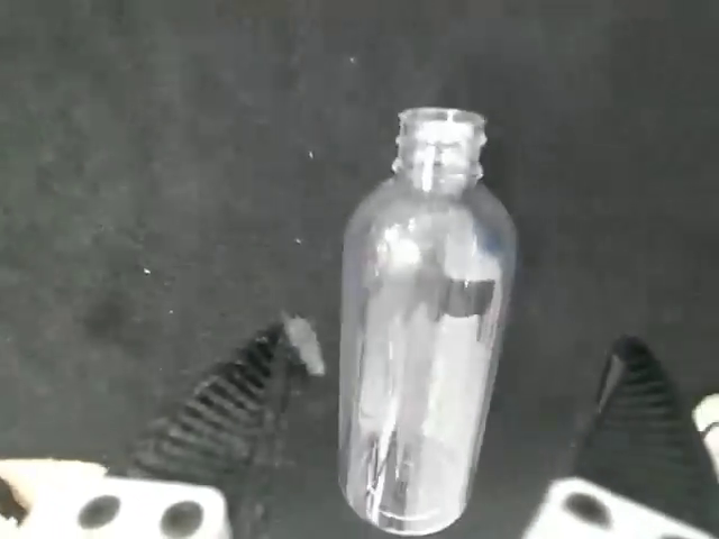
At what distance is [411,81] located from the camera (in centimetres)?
12.8

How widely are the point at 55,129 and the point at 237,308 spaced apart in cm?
6.9

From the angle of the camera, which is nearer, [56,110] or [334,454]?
[56,110]

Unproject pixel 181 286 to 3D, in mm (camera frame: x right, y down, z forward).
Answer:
(-52, 7, 155)

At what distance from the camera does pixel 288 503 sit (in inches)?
7.56

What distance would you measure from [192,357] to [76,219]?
0.054m

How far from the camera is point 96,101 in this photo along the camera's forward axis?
132 millimetres

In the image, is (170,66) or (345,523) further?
(345,523)

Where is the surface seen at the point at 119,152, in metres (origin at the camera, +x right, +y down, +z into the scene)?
(-0.063, -0.030, 0.138)

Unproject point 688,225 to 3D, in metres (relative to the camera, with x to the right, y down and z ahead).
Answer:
(0.093, -0.011, 0.142)

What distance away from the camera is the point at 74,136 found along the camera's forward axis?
0.446 feet

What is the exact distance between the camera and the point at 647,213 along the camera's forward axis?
0.463 feet

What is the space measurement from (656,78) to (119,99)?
0.444ft

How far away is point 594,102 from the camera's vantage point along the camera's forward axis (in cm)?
12.9

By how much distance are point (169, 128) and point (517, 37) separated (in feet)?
0.297

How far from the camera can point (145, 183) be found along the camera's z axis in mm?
141

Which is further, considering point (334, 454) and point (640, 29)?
point (334, 454)

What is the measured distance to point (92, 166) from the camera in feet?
0.457

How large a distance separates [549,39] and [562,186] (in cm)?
3.8

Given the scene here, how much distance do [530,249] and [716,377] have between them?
7.9 cm

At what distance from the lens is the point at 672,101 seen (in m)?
0.128
